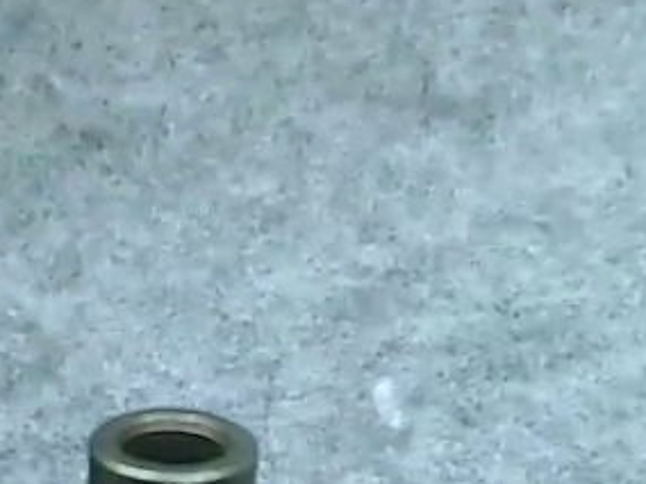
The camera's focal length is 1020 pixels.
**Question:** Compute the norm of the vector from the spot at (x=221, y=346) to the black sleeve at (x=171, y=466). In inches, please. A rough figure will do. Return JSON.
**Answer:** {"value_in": 3}

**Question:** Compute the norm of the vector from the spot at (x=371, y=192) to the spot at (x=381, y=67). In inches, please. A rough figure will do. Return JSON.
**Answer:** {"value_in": 1}

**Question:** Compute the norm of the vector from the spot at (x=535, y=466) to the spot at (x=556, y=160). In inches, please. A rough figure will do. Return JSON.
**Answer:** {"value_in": 2}

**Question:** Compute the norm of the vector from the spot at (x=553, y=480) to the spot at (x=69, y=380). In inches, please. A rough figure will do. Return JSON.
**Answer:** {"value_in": 4}

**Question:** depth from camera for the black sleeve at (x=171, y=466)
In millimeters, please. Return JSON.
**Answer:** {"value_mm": 103}

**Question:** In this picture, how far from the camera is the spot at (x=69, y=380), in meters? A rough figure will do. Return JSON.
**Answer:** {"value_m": 0.19}

